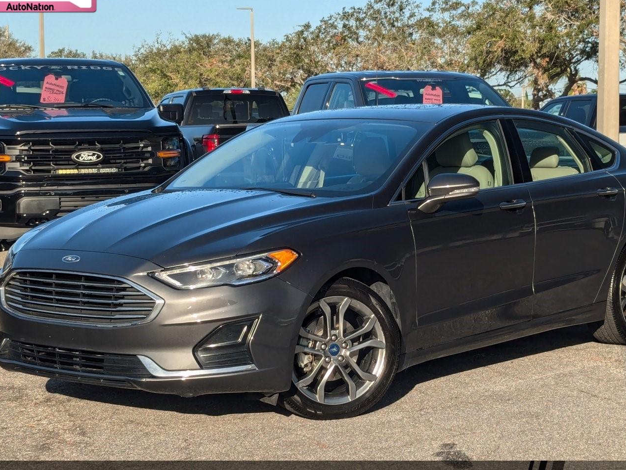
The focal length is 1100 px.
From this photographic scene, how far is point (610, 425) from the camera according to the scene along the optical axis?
545cm

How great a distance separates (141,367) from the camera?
17.1 ft

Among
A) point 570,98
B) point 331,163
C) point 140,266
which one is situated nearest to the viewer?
point 140,266

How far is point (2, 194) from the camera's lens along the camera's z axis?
9798 mm

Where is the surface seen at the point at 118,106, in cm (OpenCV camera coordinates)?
(-207, -137, 1170)

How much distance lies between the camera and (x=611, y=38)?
48.5 ft

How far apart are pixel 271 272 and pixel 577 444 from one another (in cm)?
165

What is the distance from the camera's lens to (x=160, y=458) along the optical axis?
497 cm

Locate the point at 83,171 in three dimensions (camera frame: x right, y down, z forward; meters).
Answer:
(-2.12, -0.58, 10.16)

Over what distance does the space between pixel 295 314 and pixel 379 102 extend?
7736mm

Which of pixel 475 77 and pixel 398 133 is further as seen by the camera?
pixel 475 77

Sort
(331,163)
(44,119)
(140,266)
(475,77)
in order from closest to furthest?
(140,266), (331,163), (44,119), (475,77)

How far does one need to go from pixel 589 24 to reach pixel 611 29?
23032 mm

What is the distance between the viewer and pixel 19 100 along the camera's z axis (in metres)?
11.4

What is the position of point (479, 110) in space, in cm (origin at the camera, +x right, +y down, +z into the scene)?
(103, -77, 672)

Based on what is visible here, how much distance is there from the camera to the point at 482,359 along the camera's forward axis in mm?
6951

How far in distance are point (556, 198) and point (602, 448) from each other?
2087 mm

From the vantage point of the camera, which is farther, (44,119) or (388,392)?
(44,119)

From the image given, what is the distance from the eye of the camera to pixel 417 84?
12.9 metres

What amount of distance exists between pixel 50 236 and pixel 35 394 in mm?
948

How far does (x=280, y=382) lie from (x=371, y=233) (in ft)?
3.07

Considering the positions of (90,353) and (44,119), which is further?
(44,119)

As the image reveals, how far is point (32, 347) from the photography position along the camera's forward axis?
562 cm
